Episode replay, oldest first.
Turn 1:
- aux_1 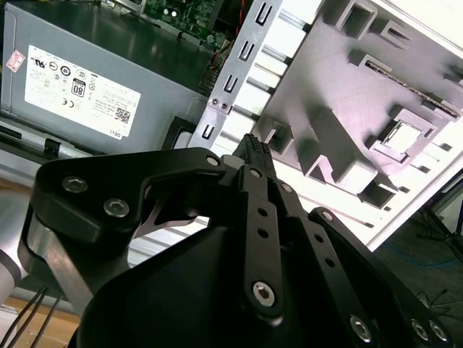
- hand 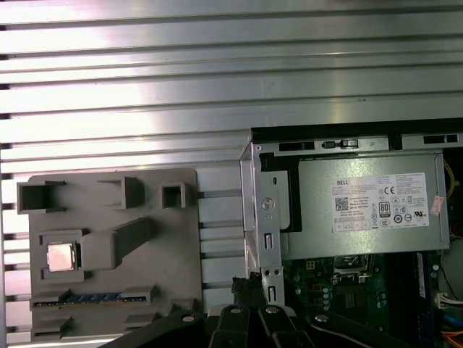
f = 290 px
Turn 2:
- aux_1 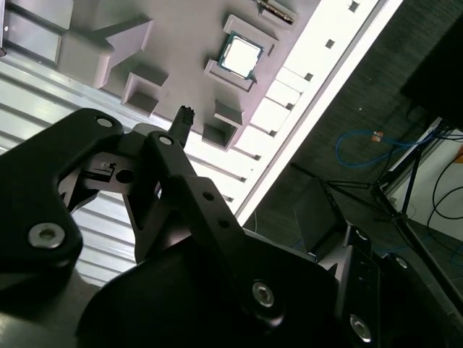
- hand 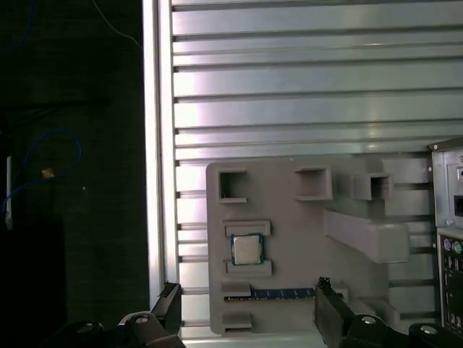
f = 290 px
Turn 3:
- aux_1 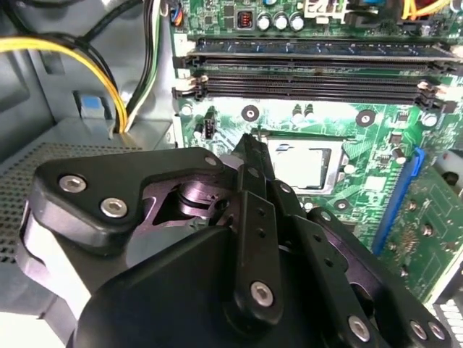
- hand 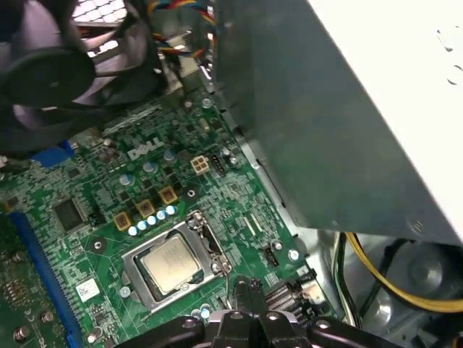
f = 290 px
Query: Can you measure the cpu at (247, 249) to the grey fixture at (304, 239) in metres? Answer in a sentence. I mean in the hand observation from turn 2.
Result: The distance separating the cpu at (247, 249) and the grey fixture at (304, 239) is roughly 0.071 m.
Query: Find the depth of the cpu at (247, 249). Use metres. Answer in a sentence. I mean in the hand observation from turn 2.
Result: The cpu at (247, 249) lies at roughly 0.336 m from the camera.
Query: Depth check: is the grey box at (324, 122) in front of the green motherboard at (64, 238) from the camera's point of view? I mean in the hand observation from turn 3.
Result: yep
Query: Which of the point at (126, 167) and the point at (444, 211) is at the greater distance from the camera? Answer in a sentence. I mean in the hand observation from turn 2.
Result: Seen from the camera, of the point at (126, 167) and the point at (444, 211) the further one is the point at (126, 167).
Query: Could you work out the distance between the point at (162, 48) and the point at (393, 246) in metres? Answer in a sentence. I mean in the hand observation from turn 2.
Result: The real-world distance between the point at (162, 48) and the point at (393, 246) is approximately 0.340 m.
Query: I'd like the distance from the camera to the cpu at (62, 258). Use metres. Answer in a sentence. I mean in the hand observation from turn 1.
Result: From the lens, the cpu at (62, 258) is about 0.354 m away.
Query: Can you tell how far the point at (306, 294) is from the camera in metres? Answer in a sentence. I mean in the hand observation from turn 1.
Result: The camera depth at the point at (306, 294) is 0.360 m.
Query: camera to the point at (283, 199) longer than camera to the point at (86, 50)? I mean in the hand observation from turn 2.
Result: nope
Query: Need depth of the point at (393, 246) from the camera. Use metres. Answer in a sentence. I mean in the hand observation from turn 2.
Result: The z-distance from the camera to the point at (393, 246) is 0.209 m.
